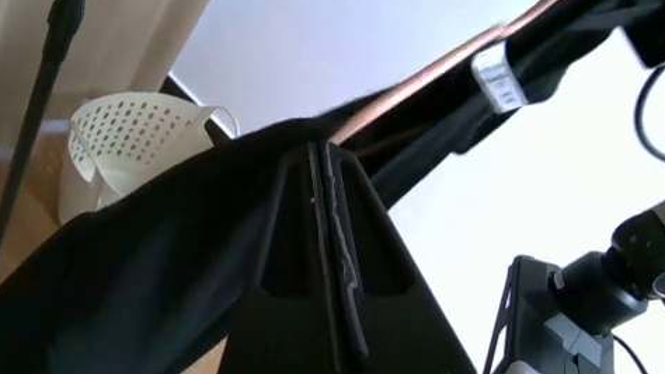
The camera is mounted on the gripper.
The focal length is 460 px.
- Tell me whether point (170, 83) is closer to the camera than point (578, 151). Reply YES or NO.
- NO
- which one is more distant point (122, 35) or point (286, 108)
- point (286, 108)
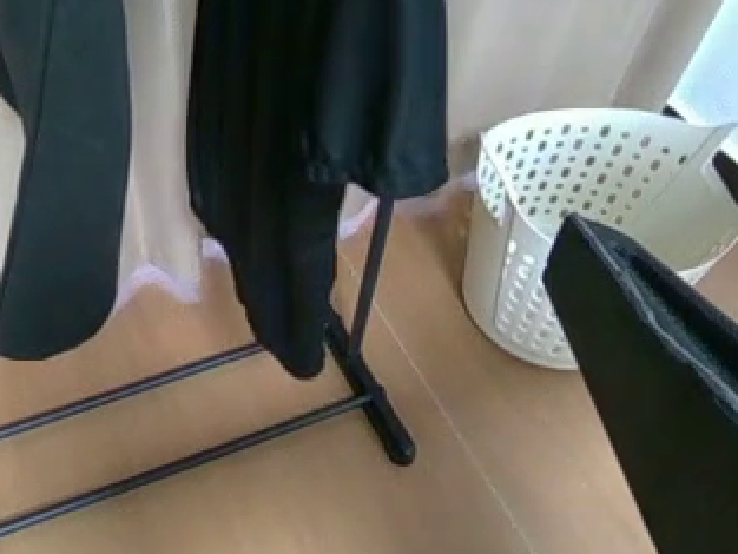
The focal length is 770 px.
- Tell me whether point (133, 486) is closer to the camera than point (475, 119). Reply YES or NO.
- YES
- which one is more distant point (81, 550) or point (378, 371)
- point (378, 371)
